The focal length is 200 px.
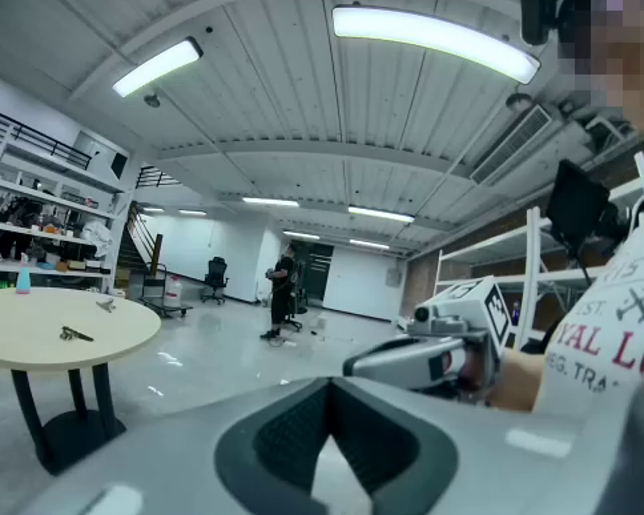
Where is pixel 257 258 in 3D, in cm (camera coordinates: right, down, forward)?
(-168.5, 1.9, 511.3)

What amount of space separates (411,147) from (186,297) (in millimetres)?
5377

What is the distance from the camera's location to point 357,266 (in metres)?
5.378

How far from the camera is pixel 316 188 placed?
392.6cm

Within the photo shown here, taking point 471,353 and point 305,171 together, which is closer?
point 471,353

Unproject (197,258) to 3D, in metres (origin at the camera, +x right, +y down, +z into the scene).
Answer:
(-3.524, -0.021, 5.180)

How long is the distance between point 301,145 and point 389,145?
1143mm

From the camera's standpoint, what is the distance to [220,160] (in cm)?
324.5

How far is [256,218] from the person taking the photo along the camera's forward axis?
17.099 feet

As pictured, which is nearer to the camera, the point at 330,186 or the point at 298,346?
the point at 298,346

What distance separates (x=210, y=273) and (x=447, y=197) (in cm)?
558.4

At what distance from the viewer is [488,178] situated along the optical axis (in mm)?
1878

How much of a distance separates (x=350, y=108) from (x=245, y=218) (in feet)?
13.518

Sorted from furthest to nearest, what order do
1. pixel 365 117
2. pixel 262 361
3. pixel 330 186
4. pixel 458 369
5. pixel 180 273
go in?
pixel 180 273
pixel 330 186
pixel 262 361
pixel 365 117
pixel 458 369

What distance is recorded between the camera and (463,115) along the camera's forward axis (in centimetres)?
153.0

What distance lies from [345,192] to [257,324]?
3.131 meters

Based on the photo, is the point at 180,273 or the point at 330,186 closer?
the point at 330,186

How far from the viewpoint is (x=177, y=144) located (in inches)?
111.39

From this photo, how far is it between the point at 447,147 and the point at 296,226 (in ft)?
13.570

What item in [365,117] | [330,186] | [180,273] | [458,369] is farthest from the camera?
[180,273]

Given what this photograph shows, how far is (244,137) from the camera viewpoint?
265.3cm

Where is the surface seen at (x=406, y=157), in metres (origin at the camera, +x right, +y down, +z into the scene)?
(1.061, -1.287, 2.343)

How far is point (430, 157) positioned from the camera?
2298 millimetres
